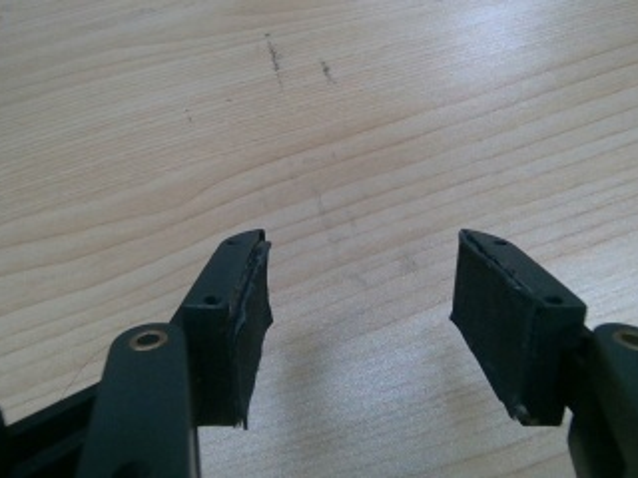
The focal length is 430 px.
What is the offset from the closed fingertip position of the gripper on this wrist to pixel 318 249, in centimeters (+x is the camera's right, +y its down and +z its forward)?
(-1.0, -0.3, 3.4)

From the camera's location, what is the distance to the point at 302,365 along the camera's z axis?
12.7cm

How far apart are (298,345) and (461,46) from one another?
14.7 centimetres

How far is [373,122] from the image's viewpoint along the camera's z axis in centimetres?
17.2

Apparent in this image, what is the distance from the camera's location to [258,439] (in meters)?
0.118

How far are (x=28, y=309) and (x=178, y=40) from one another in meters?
0.146

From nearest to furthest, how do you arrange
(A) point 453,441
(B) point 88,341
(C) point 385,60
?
(A) point 453,441 → (B) point 88,341 → (C) point 385,60

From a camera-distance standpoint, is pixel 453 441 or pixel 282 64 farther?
pixel 282 64

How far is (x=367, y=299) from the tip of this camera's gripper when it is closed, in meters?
0.026

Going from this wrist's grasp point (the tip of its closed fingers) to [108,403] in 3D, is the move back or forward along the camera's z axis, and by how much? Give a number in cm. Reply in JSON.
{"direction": "back", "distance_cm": 5.7}

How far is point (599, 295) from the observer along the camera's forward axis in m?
0.126

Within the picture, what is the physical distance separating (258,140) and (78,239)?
0.257 ft

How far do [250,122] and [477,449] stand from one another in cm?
14.2

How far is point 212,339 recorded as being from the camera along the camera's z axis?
7.3 cm

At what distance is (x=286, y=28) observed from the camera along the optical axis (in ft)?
0.690

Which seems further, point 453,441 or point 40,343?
point 40,343

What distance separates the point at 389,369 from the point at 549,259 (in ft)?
0.199

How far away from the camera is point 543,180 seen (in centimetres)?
14.9

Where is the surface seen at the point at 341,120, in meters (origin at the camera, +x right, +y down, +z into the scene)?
(0.009, -0.048, 0.175)

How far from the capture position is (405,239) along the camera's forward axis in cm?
14.4

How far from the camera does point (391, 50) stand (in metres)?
0.192

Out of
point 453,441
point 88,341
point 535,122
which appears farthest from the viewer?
point 535,122

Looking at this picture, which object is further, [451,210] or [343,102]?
[343,102]

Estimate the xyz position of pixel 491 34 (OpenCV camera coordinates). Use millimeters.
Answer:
(76, -90, 190)

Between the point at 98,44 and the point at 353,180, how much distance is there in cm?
16.5

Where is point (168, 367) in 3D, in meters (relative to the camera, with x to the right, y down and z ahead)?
(-0.022, 0.019, 0.062)

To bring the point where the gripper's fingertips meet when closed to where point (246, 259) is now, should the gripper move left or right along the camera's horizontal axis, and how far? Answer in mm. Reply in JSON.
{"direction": "left", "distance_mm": 25}
